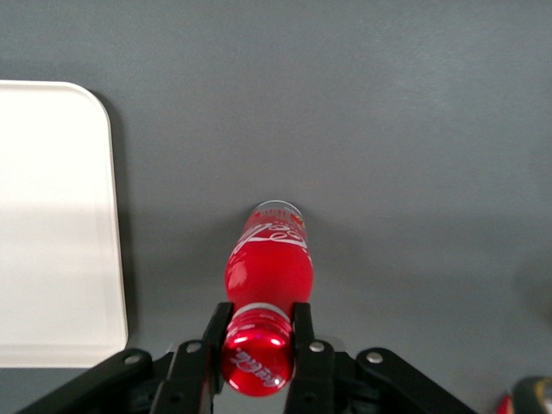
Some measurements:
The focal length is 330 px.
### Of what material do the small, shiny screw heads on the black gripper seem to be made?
The screw heads seem to be made of metal.

### whats closer to the camera the spot at pixel (x=492, y=260) or the bottle located at (x=269, y=263)
The bottle located at (x=269, y=263)

### Let me check the distance from the bottle located at (x=269, y=263) to the spot at pixel (x=325, y=256). Roughly is fine.
Approx. 15 cm

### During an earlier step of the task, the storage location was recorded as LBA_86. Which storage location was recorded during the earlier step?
The recorded storage location was LBA_86.

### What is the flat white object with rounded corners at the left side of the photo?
It appears to be a white tray.

### How much distance lies between the spot at pixel (x=537, y=317) and the spot at pixel (x=286, y=161), point to point? Roughly is fine.
Approx. 30 cm

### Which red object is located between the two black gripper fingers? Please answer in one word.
Bottle

